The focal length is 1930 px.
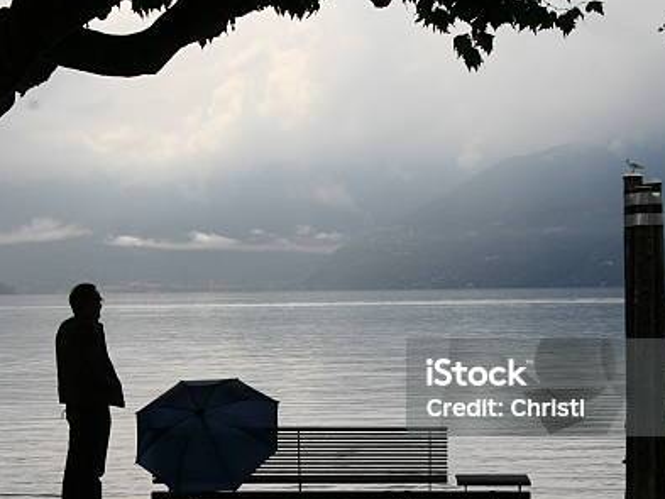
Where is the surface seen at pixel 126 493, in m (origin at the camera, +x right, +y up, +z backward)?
(-3.08, -3.64, -28.71)

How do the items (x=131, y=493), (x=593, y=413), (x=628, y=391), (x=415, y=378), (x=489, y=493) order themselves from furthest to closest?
(x=415, y=378) > (x=593, y=413) > (x=131, y=493) > (x=628, y=391) > (x=489, y=493)

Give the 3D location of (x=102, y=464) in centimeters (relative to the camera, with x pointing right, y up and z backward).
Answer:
(-196, -183, -1637)

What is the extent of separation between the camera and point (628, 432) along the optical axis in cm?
1917

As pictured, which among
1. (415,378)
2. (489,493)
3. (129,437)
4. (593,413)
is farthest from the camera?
(415,378)

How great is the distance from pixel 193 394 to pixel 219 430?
39 cm

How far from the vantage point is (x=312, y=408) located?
50451 mm

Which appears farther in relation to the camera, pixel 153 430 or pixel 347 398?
pixel 347 398

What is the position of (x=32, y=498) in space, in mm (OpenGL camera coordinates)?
(-4400, -3654, -28228)

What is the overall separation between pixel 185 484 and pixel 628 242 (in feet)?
18.6

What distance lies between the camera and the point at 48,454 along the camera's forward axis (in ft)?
120

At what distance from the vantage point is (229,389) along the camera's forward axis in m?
16.1

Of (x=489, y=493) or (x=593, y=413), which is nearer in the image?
(x=489, y=493)

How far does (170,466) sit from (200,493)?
0.34 m

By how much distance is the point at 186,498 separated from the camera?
15957mm

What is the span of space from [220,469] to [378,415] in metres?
33.0

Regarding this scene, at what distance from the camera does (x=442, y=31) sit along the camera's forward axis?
59.1 ft

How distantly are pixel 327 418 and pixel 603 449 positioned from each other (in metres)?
10.0

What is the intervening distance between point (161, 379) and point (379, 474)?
171 ft

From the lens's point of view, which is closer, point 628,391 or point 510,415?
point 628,391

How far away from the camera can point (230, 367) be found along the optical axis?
260 ft

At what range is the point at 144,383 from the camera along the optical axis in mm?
65764

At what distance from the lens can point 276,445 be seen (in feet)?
52.6
